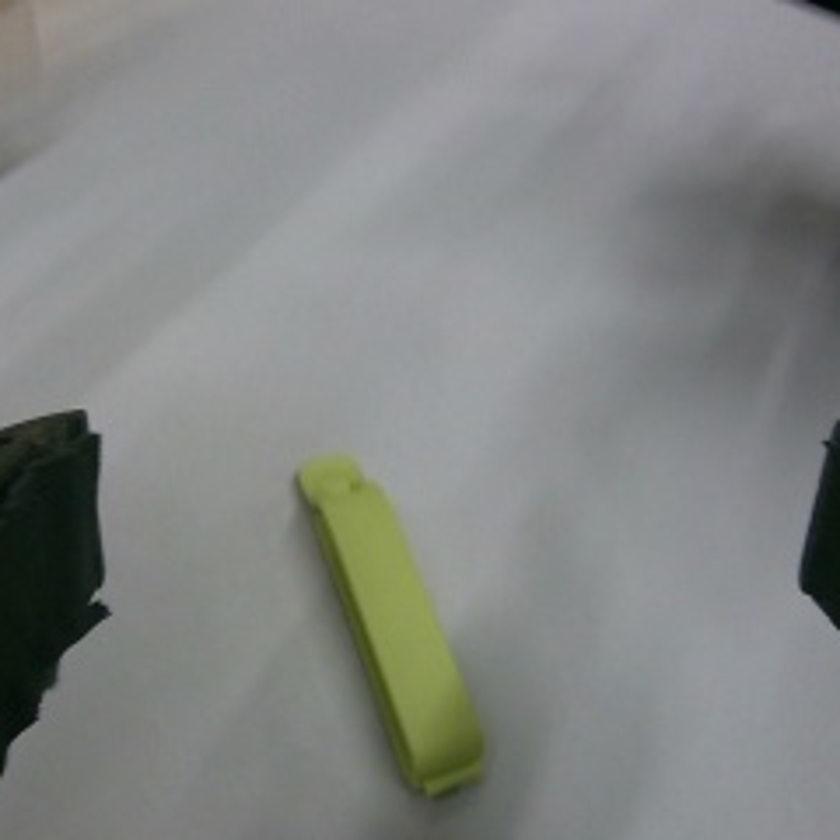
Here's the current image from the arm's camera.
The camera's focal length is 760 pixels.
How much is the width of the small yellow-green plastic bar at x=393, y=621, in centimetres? 1.4
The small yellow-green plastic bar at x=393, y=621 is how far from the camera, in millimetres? 133
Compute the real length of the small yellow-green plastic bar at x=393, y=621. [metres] 0.068
